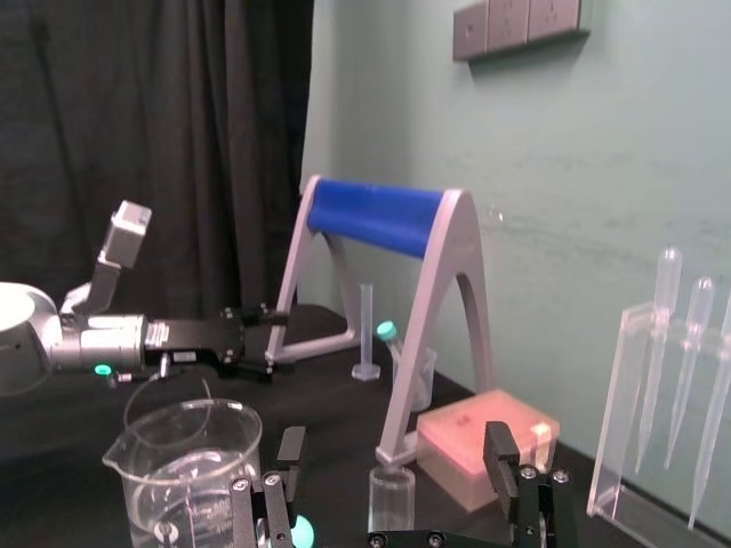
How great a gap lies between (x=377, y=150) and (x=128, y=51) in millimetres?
646

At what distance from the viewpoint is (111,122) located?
1102 millimetres

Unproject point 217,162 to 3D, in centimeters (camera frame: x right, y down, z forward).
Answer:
(-36.3, -28.3, 106.9)

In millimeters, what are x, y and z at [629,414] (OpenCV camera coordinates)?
(227, 117, 390)

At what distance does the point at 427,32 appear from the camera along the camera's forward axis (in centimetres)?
94.6

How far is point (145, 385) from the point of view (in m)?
0.607

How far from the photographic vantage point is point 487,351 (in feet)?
1.629

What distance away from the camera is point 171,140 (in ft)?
3.677

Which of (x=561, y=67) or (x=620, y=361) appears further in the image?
(x=561, y=67)

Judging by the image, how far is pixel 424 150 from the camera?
3.302 ft

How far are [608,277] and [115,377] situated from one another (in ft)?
2.234

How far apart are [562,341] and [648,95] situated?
399mm

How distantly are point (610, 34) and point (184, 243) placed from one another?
1023 millimetres

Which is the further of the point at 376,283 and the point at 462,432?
the point at 376,283

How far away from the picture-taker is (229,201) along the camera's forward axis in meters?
1.077

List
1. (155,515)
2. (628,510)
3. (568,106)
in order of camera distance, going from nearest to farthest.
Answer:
(155,515), (628,510), (568,106)

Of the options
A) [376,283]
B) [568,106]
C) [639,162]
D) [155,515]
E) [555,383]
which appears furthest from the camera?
[376,283]

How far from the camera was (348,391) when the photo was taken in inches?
23.65

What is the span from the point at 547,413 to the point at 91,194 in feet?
3.836

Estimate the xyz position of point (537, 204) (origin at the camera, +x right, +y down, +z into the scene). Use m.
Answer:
(0.291, -0.133, 0.780)

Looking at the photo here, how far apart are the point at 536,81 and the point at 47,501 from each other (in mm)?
856

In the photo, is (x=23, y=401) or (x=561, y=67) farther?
(x=561, y=67)

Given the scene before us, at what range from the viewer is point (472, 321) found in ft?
1.595
